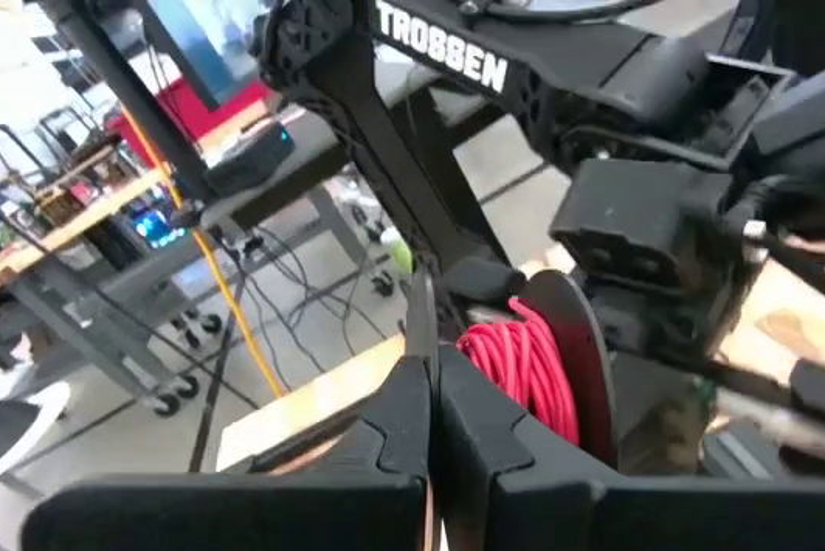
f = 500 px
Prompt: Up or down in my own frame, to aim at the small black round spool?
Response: Up

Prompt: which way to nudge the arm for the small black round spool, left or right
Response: Right

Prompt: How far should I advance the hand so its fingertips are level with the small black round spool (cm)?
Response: Around 1.9 cm

